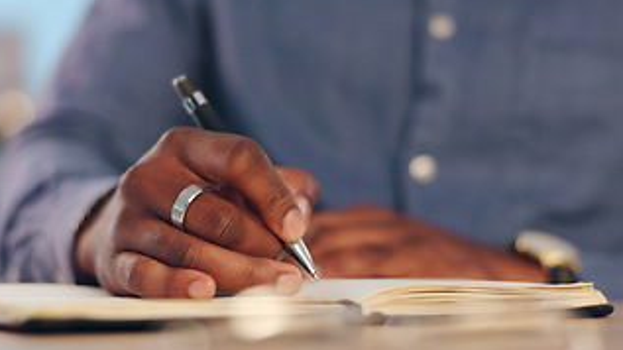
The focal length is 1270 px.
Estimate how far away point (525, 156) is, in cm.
83.5
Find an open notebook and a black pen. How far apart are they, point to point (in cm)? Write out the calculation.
Open notebook: at (226, 309), depth ≈ 44.5 cm
Black pen: at (217, 124), depth ≈ 59.5 cm
Difference in the image plane ≈ 6.9 cm
Depth difference = 59.5 - 44.5 = 15.0 cm
Straight-line distance = sqrt(difference in the image plane^2 + depth difference^2) = sqrt(6.9^2 + 15.0^2) = 16.5 cm
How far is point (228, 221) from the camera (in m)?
0.517
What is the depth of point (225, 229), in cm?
51.6
